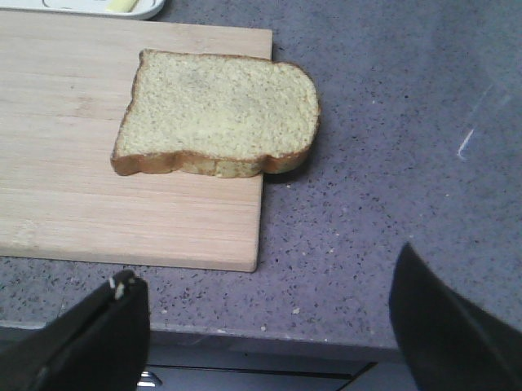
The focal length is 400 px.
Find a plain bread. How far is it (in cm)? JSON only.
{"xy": [218, 114], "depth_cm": 29.3}
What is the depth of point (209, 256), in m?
0.247
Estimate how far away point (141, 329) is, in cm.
11.1
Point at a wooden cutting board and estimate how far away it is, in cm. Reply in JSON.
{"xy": [66, 146], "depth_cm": 29.2}
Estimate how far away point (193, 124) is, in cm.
28.7
